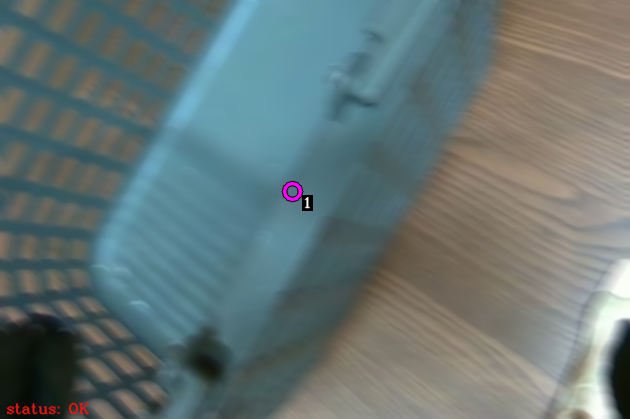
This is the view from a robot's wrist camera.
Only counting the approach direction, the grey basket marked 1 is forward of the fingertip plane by 67 mm.
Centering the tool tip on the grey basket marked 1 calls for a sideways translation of 10 mm to the left.
